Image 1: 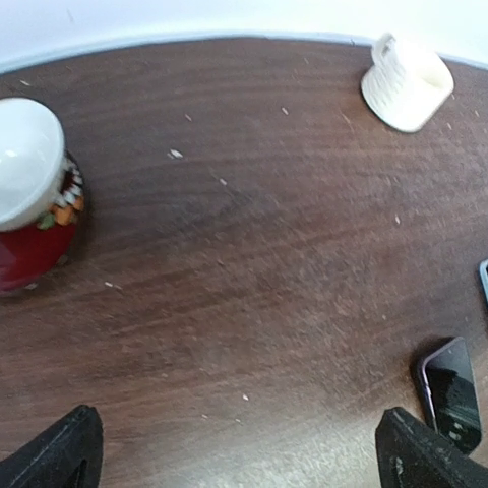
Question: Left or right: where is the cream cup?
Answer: Right.

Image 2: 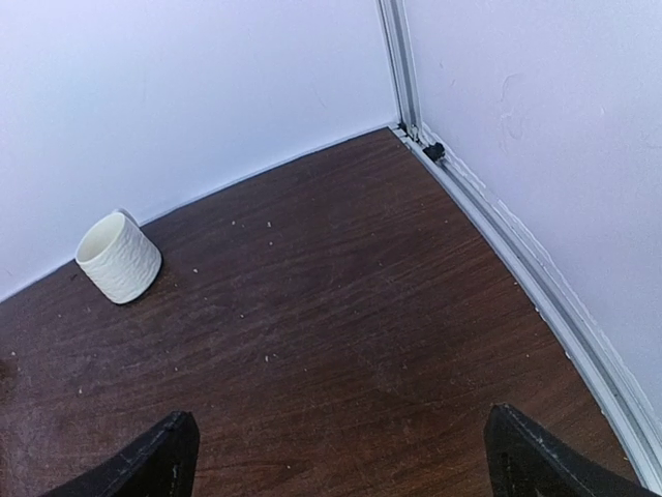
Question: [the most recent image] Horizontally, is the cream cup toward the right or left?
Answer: Left.

